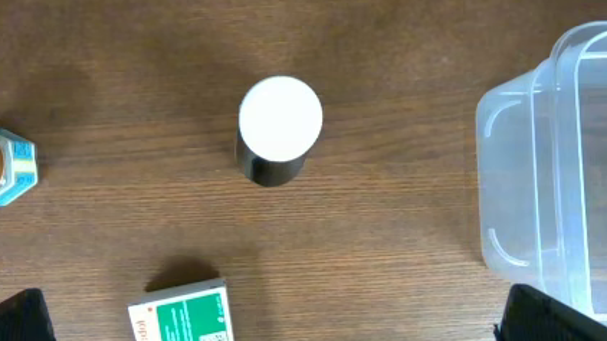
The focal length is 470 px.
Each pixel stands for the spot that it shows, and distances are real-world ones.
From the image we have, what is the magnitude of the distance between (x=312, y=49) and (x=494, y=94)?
0.370 feet

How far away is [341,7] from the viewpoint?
11.04 inches

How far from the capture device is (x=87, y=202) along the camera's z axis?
0.867ft

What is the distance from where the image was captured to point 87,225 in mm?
264

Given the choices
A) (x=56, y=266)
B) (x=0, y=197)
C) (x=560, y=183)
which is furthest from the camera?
(x=56, y=266)

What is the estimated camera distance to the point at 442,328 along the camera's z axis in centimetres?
28.2

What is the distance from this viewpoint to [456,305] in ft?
0.928

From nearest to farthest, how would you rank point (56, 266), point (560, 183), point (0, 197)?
1. point (560, 183)
2. point (0, 197)
3. point (56, 266)

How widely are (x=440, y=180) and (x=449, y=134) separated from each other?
1.11 inches

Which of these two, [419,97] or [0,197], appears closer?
[0,197]

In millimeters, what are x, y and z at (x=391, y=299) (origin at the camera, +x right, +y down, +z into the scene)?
(51, 75, 279)

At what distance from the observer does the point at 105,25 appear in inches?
10.52

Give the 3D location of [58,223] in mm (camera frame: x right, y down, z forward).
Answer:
(-141, 31, 263)

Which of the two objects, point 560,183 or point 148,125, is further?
point 148,125

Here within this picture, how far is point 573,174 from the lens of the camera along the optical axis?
187mm

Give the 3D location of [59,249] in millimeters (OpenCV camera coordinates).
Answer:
(-140, 45, 262)

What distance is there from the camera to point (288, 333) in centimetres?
27.3

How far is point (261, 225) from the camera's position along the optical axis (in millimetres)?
273

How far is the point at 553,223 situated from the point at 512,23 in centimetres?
14.9

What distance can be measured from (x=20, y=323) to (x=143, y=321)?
166mm

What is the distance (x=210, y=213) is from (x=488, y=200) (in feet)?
0.542

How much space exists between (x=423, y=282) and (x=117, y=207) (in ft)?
0.603
